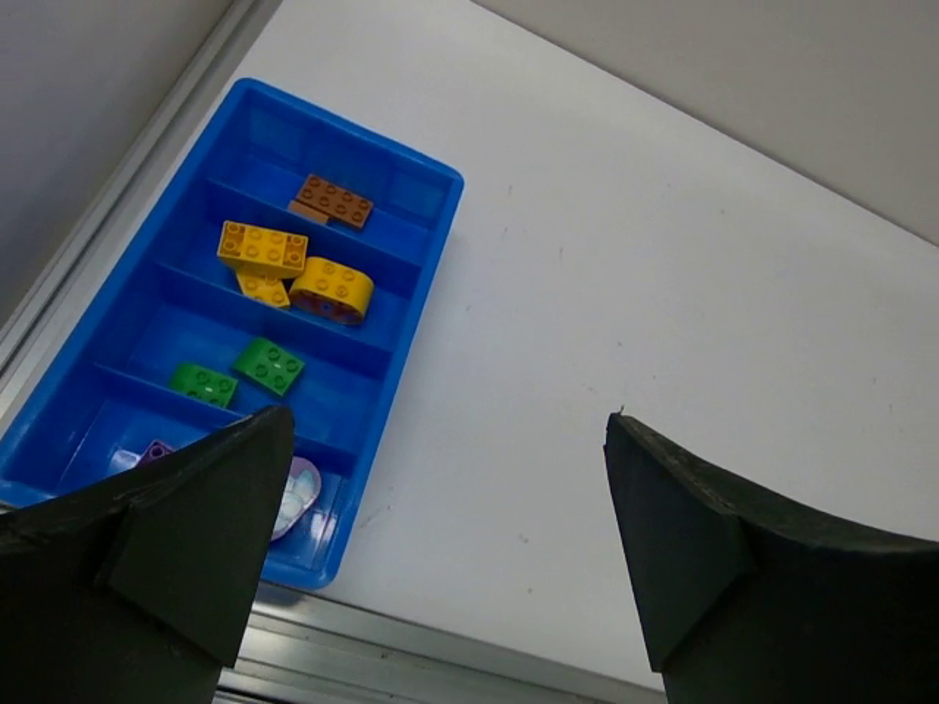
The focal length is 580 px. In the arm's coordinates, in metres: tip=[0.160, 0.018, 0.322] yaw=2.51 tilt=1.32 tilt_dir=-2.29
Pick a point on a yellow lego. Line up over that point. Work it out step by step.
Yellow lego: at (333, 292)
Where the gripper would land: (328, 534)
Offset right in the picture ≈ -0.013 m
Offset up in the picture ≈ 0.187 m
Picture right, in the arm's axes = (cos(yaw), sin(yaw)) = (cos(2.51), sin(2.51)) = (-0.807, 0.590)
Picture up, in the arm's axes = (-sin(yaw), cos(yaw)) = (-0.590, -0.807)
Move = offset right · picture right + offset up · picture up = -0.013 · (-0.807, 0.590) + 0.187 · (-0.590, -0.807) = (-0.100, -0.159) m
New position = tip + move = (0.160, 0.018) + (-0.100, -0.159) = (0.060, -0.141) m
Length of the move = √((-0.100)² + (-0.159)²) = 0.188 m
Lined up before the move (within 0.02 m)? 0.188 ≥ 0.02, so no
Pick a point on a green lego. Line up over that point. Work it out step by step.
Green lego: at (266, 363)
Where the gripper would land: (328, 534)
Offset right in the picture ≈ -0.055 m
Offset up in the picture ≈ 0.127 m
Picture right, in the arm's axes = (cos(yaw), sin(yaw)) = (cos(2.51), sin(2.51)) = (-0.807, 0.590)
Picture up, in the arm's axes = (-sin(yaw), cos(yaw)) = (-0.590, -0.807)
Move = offset right · picture right + offset up · picture up = -0.055 · (-0.807, 0.590) + 0.127 · (-0.590, -0.807) = (-0.031, -0.135) m
New position = tip + move = (0.160, 0.018) + (-0.031, -0.135) = (0.129, -0.117) m
Length of the move = √((-0.031)² + (-0.135)²) = 0.139 m
Lined up before the move (within 0.02 m)? 0.139 ≥ 0.02, so no
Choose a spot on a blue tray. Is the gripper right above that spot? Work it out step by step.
Blue tray: at (170, 307)
Where the gripper would land: (328, 534)
Offset right in the picture ≈ -0.132 m
Offset up in the picture ≈ 0.171 m
Picture right, in the arm's axes = (cos(yaw), sin(yaw)) = (cos(2.51), sin(2.51)) = (-0.807, 0.590)
Picture up, in the arm's axes = (-sin(yaw), cos(yaw)) = (-0.590, -0.807)
Move = offset right · picture right + offset up · picture up = -0.132 · (-0.807, 0.590) + 0.171 · (-0.590, -0.807) = (0.006, -0.216) m
New position = tip + move = (0.160, 0.018) + (0.006, -0.216) = (0.166, -0.198) m
Length of the move = √(0.006² + (-0.216)²) = 0.216 m
Lined up (within 0.02 m)? 0.216 ≥ 0.02, so no
